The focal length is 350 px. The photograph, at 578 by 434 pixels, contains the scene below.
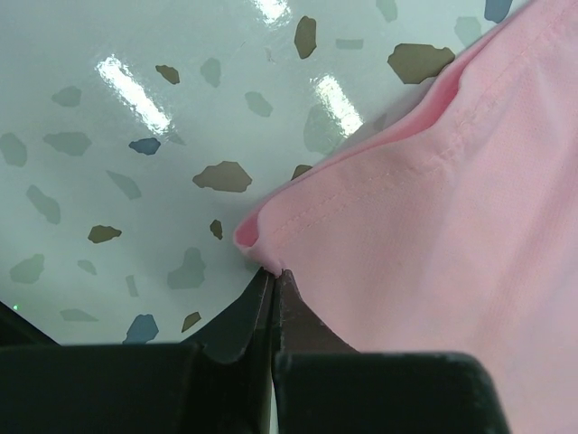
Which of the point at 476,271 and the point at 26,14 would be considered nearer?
the point at 26,14

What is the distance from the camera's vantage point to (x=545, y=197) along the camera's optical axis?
16.1cm

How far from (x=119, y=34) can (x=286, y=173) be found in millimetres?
77

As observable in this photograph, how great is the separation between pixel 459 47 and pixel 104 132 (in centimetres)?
14.0

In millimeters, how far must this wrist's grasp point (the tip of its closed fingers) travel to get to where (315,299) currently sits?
26

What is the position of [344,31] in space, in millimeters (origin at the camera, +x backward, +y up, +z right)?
(-130, 70, 18)

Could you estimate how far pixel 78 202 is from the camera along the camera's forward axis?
0.450 feet

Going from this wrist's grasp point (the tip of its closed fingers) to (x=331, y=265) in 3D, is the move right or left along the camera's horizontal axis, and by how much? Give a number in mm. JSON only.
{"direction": "right", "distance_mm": 25}

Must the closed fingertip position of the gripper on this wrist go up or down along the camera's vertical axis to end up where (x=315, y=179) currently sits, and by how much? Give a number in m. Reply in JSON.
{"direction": "up", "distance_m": 0.041}

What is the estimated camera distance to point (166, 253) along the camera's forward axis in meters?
0.15

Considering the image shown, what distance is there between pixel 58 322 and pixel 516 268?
214mm

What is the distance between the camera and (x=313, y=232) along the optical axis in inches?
6.02

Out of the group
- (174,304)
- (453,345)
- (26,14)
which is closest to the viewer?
(26,14)

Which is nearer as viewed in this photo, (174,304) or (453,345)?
(174,304)

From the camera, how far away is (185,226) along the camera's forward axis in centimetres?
14.6

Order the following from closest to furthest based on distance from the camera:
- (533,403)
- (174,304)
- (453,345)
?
(174,304), (453,345), (533,403)

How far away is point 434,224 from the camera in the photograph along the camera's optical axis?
157 mm

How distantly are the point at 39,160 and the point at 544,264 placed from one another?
0.23m

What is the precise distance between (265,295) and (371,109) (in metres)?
0.08

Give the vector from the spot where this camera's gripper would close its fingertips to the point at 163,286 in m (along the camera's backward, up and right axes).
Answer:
(-0.005, -0.004, -0.049)

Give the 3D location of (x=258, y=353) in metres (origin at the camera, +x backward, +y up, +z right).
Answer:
(-0.075, -0.028, -0.008)

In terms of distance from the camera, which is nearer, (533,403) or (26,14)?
(26,14)

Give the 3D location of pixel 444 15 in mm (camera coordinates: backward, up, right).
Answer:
(-132, 78, 57)

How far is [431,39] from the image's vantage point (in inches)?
5.30

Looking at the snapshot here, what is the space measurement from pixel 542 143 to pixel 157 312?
185 mm

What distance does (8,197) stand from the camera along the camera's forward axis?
13.3 cm

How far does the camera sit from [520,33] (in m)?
0.14
